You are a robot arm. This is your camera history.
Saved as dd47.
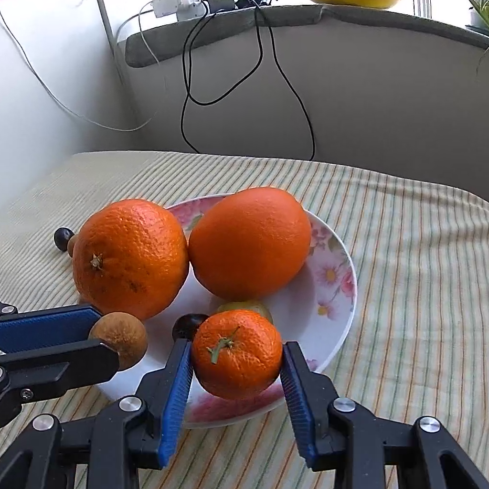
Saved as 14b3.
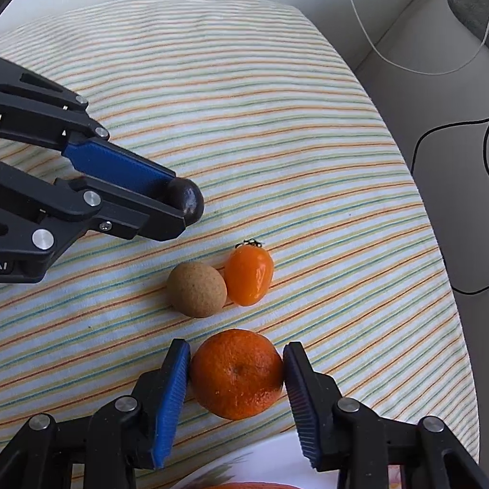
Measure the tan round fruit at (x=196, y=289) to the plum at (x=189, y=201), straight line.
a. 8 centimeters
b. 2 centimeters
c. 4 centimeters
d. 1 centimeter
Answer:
c
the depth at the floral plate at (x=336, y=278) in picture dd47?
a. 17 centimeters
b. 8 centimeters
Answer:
a
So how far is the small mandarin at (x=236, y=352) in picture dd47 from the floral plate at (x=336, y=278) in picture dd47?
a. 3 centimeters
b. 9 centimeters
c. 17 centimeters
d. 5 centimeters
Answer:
b
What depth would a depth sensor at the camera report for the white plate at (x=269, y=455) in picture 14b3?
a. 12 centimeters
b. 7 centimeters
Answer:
a
